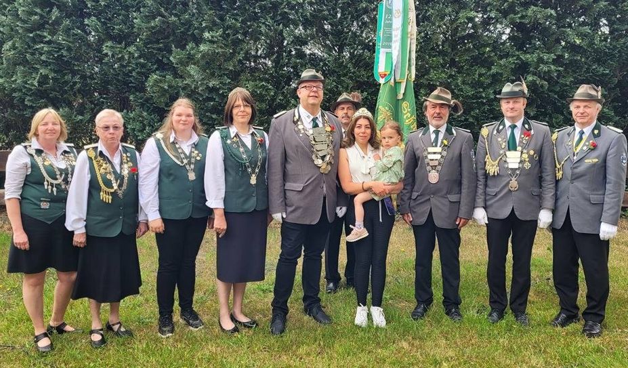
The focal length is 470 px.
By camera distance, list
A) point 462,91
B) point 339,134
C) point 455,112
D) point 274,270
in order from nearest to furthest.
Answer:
point 339,134
point 455,112
point 274,270
point 462,91

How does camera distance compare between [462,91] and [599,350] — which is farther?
[462,91]

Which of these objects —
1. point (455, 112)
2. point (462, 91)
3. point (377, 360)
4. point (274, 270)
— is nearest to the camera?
point (377, 360)

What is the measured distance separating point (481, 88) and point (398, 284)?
4.39m

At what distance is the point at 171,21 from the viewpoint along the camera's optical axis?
25.9 ft

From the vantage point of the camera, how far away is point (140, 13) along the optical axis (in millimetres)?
8055

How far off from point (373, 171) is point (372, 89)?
4.75 meters

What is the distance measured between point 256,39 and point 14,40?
4221mm

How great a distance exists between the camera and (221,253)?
3.75 meters

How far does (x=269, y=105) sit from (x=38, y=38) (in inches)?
166

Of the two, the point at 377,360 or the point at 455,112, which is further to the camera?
the point at 455,112

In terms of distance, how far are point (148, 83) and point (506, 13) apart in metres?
6.37

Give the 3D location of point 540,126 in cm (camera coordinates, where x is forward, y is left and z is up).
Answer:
(396, -193, 49)

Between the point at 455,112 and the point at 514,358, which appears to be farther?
the point at 455,112

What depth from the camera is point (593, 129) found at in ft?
12.4

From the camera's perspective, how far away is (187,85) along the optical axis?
7.91 m

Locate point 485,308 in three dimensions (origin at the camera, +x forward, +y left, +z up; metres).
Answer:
(4.40, -1.62, -1.17)

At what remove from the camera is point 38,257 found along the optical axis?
3344 millimetres

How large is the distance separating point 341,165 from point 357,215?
0.43 metres

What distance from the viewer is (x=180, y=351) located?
343 cm

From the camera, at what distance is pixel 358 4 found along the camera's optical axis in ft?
26.5

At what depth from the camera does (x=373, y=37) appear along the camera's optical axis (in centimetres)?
818

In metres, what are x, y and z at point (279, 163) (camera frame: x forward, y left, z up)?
(3.71, 0.28, 0.16)
